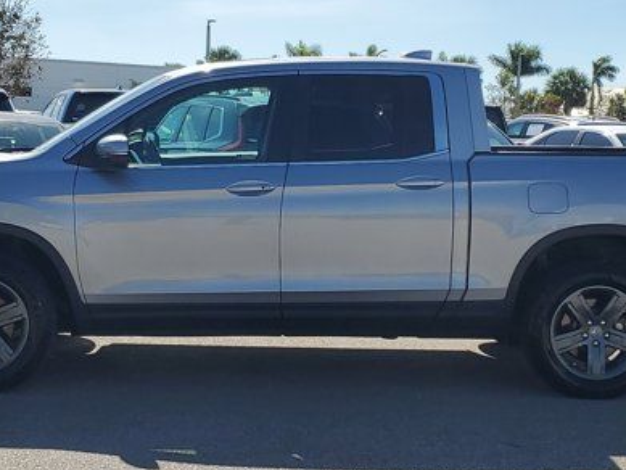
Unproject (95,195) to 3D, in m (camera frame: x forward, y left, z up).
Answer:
(6.42, 1.23, 0.22)

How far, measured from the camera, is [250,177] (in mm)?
6459

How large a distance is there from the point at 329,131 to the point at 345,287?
921 mm

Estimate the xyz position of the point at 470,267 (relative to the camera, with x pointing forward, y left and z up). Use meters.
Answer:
(6.56, -0.91, -0.19)

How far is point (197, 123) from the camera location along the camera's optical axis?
6651 millimetres

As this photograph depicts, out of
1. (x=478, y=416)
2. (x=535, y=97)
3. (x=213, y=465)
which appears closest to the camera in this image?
(x=213, y=465)

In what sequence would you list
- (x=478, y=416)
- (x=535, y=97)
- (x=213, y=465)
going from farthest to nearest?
(x=535, y=97) > (x=478, y=416) > (x=213, y=465)

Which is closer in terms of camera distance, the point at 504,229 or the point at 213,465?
the point at 213,465

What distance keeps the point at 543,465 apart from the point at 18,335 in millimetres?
3090

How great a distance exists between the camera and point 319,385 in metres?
6.98

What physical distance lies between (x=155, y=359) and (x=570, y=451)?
3.03 metres

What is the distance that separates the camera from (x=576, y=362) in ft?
22.2

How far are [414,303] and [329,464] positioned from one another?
1.44m

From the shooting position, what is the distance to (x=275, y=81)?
22.0ft

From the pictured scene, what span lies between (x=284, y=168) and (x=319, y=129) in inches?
13.4

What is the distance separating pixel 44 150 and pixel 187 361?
183 centimetres

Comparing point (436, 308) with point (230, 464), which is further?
point (436, 308)

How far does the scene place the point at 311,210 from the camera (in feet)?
21.1

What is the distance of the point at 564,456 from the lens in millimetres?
5627

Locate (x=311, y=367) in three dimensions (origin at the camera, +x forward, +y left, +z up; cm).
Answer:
(747, 1, -87)

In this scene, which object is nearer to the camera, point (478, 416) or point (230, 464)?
point (230, 464)

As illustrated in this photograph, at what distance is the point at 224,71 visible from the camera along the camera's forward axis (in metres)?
6.70

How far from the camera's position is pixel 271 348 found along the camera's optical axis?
26.3ft
